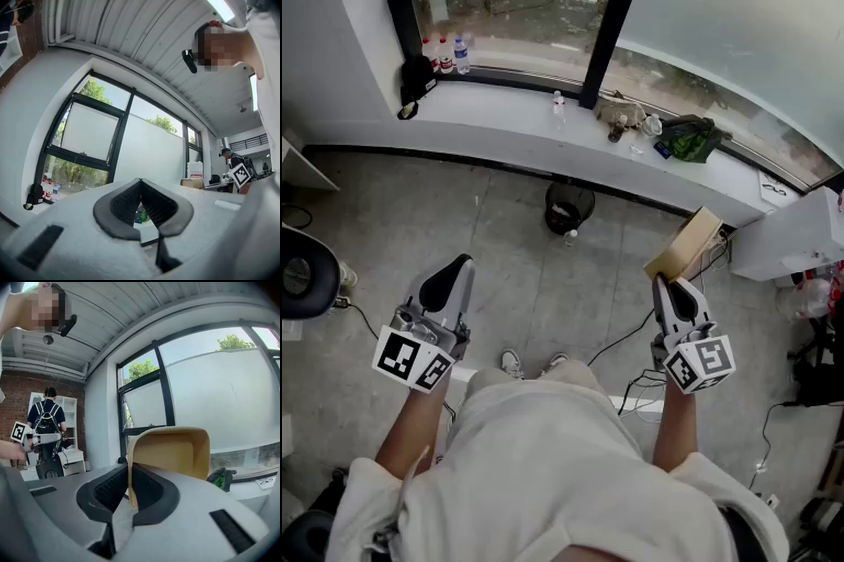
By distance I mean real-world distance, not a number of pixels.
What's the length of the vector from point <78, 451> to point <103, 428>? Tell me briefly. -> I'd say 0.69 m.
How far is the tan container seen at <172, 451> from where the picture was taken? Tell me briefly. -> Estimated at 0.14 m.
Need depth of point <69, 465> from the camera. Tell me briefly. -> Depth: 1.37 m.
